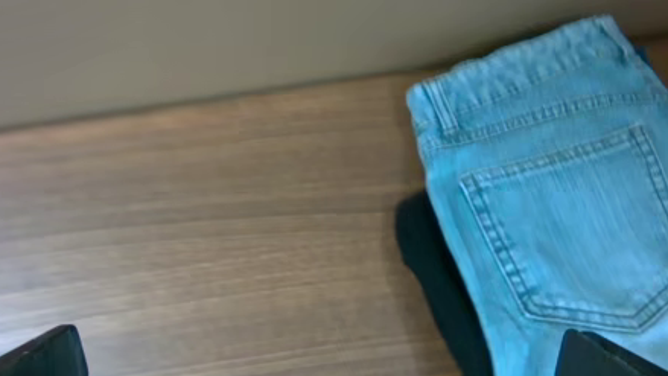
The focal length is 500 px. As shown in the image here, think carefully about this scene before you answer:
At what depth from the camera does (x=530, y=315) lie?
0.312 m

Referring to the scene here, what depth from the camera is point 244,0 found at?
1.018 feet

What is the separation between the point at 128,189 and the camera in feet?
1.263

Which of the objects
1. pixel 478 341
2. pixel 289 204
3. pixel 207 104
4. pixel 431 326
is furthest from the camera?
pixel 207 104

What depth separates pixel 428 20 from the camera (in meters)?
0.370

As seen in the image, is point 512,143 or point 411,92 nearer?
point 512,143

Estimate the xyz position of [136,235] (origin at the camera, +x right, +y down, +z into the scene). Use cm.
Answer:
(-14.9, 3.5, 37.1)

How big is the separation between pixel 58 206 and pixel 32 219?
2.1cm

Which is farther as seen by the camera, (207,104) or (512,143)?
(207,104)

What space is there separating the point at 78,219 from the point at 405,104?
27.8cm

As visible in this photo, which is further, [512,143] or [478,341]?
[512,143]

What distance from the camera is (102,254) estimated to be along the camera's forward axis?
36.4 centimetres

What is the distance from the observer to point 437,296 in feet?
1.135

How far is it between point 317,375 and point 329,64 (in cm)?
23.6

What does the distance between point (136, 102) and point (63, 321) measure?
17.5 cm

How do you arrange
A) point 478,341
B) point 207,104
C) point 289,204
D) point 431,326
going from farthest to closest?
point 207,104
point 289,204
point 431,326
point 478,341

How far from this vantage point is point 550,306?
31.2 centimetres

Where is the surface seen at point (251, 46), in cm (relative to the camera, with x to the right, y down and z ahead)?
(-6.0, -10.3, 35.7)

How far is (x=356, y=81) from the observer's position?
429 millimetres

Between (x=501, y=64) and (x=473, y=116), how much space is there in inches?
1.88

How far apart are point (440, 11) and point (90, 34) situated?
243 mm

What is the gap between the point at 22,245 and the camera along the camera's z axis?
14.36 inches

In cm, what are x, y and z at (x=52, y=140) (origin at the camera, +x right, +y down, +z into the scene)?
(-23.0, -3.9, 39.8)
